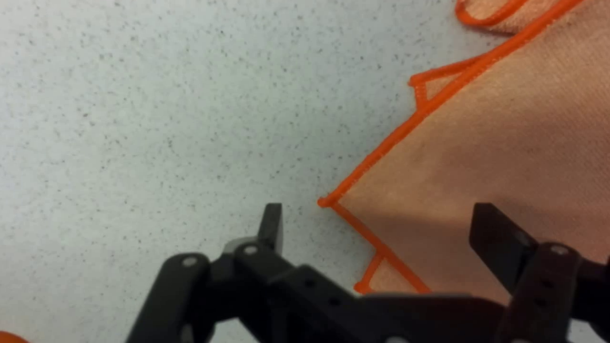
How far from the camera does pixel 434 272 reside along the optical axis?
0.718ft

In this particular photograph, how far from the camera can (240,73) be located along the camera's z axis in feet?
0.600

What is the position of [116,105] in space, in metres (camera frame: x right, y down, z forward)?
(-0.106, -0.037, 0.195)

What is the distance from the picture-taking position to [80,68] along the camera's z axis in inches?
7.45

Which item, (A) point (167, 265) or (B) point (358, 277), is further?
(B) point (358, 277)

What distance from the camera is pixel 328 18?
6.64 inches

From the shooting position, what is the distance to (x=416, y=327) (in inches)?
3.31

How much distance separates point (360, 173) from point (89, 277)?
0.204 meters

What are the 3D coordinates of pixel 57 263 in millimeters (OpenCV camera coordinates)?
(-173, 64, 244)

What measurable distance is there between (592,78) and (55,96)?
27.2 centimetres

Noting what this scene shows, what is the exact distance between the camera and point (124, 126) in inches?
7.86

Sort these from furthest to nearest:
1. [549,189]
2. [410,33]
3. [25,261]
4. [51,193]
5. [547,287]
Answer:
[25,261], [51,193], [549,189], [410,33], [547,287]

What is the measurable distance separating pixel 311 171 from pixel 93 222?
0.148m

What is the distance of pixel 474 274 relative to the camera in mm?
216

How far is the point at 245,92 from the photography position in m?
0.186

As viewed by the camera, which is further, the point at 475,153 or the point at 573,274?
the point at 475,153

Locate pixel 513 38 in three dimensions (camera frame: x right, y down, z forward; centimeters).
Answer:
(9.4, -6.0, 15.8)

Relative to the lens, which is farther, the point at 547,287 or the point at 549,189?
the point at 549,189

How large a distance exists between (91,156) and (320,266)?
15.6 cm

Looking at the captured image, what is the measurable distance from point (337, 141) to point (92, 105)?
0.455 feet

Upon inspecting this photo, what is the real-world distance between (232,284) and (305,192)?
100 mm

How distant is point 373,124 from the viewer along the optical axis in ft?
0.615

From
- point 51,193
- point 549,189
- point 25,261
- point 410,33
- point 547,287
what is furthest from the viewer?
point 25,261
